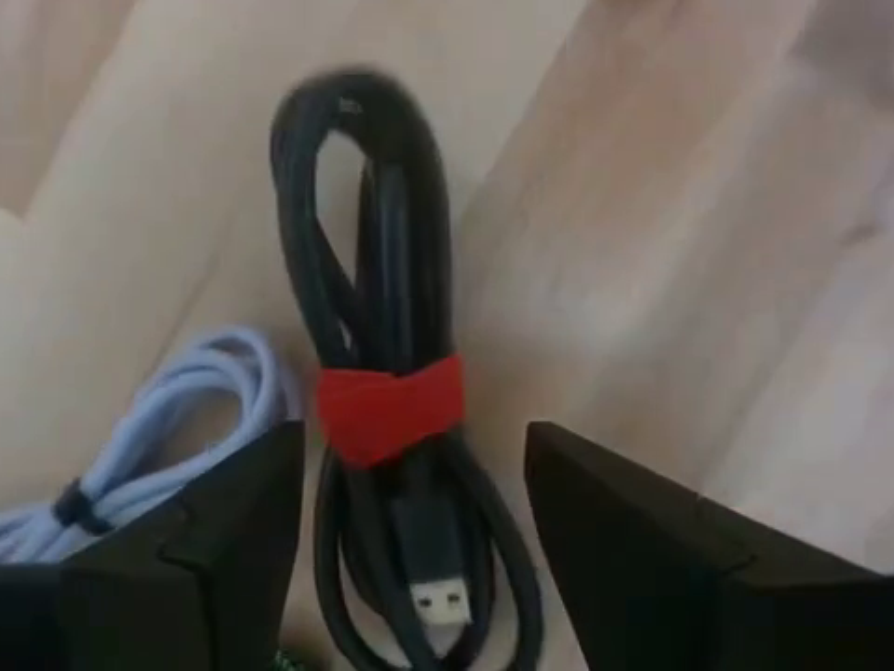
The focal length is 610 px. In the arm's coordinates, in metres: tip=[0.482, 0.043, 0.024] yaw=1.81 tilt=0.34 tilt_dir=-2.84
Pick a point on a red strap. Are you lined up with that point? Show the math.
Red strap: pixel (392, 410)
Where the gripper would land: (415, 435)
Offset right in the picture: about -0.005 m
Offset up in the picture: about 0.005 m
Picture right, in the arm's axes = (cos(yaw), sin(yaw)) = (cos(1.81), sin(1.81)) = (-0.237, 0.972)
Picture up, in the arm's axes = (-sin(yaw), cos(yaw)) = (-0.972, -0.237)
Move = offset right * picture right + offset up * picture up = -0.005 * (-0.237, 0.972) + 0.005 * (-0.972, -0.237) = (-0.004, -0.006) m
Target = tip + move = (0.482, 0.043) + (-0.004, -0.006) = (0.478, 0.037) m
Length of the move = sqrt((-0.004)^2 + (-0.006)^2) = 0.007 m
Lined up (within 0.02 m)? 0.007 < 0.02, so yes
